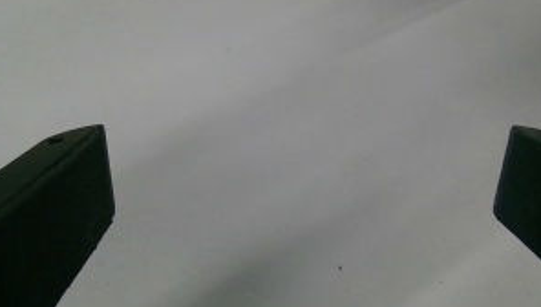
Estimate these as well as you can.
Between point (170,147) and point (74,134), which is nearer the lens?

Point (74,134)

is point (521,167) nearer to camera compared to point (253,207)
Write 1 for yes and 0 for no.

1

Is point (267,156) nearer than 9 cm to the camera or not? Write 1 for yes and 0 for no.

0

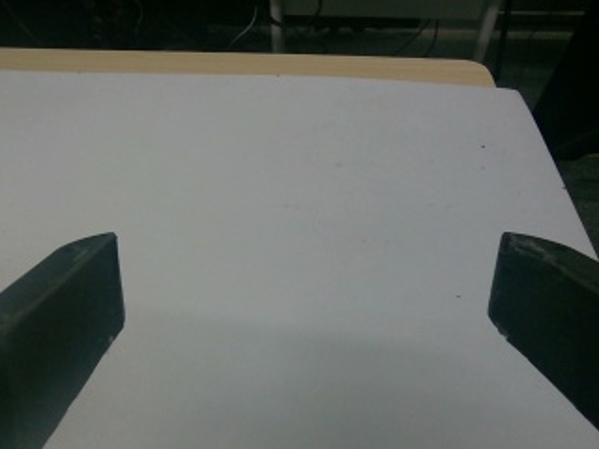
Between point (429,40) and point (568,144), which is nearer the lens?

Point (568,144)

is point (560,403) nearer to camera compared to point (324,94)
Write 1 for yes and 0 for no.

1

Is point (146,397) nearer than 11 cm to the camera or not? Write 1 for yes and 0 for no.

0

